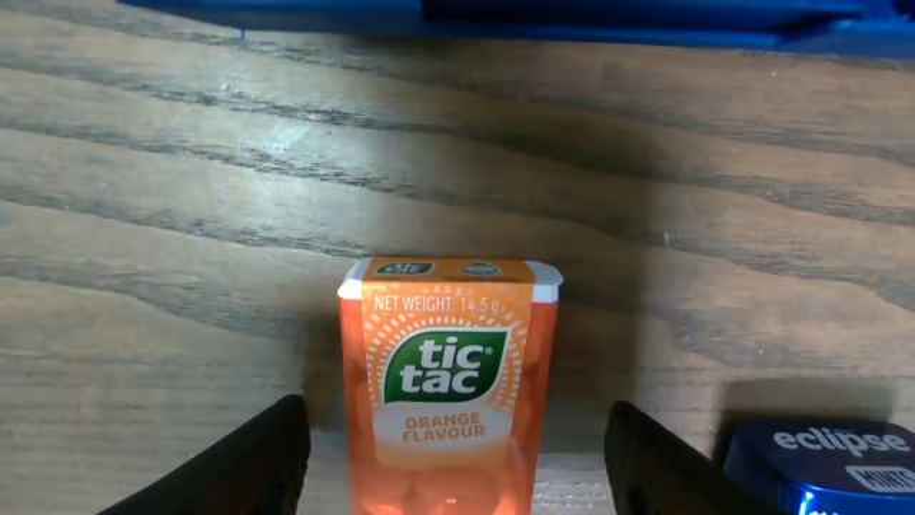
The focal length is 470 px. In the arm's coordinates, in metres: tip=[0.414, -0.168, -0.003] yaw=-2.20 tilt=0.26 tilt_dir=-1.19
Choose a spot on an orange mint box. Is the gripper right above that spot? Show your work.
Orange mint box: pixel (446, 386)
Going straight down, the gripper lands at: (448, 430)
Error right in the image ≈ -0.001 m
Error up in the image ≈ 0.019 m
Image right, in the arm's axes = (cos(yaw), sin(yaw)) = (cos(-2.20), sin(-2.20)) = (-0.589, -0.808)
Image up, in the arm's axes = (-sin(yaw), cos(yaw)) = (0.808, -0.589)
Move = error right × image right + error up × image up = -0.001 × (-0.589, -0.808) + 0.019 × (0.808, -0.589) = (0.016, -0.010) m
Goal = tip + move = (0.414, -0.168) + (0.016, -0.010) = (0.430, -0.178) m
Length of the move = √(0.016² + (-0.010)²) = 0.019 m
Lined up (within 0.02 m)? 0.019 < 0.02, so yes
